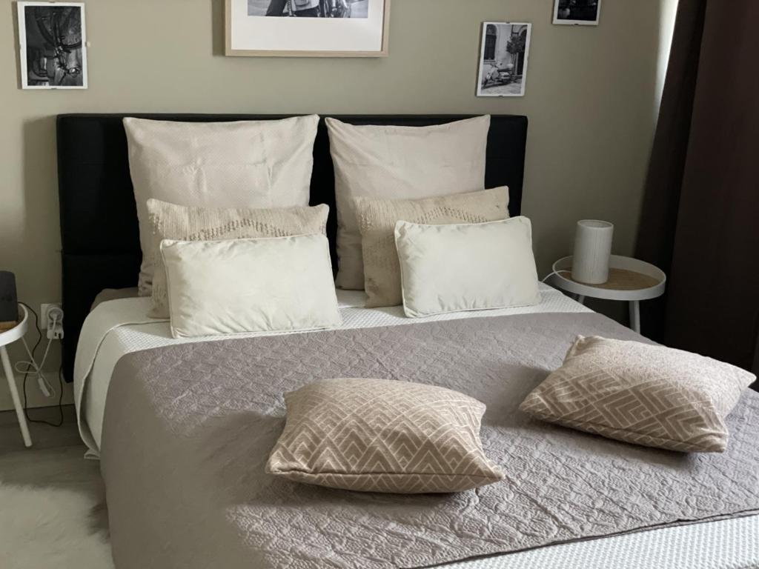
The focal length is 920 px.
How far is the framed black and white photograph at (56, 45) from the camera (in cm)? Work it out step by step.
Edge pixels: (51, 2), (51, 89)
True size ≈ 26.0 cm
Size in the image = 89 − 2 = 87 px
Distance from the camera = focal length × true size / size in the image = 920 × 26.0 / 87 = 274.9 cm
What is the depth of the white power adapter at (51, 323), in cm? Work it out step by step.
Edge pixels: (51, 303), (51, 340)
True size ≈ 12.0 cm
Size in the image = 340 − 303 = 37 px
Distance from the camera = focal length × true size / size in the image = 920 × 12.0 / 37 = 298.4 cm
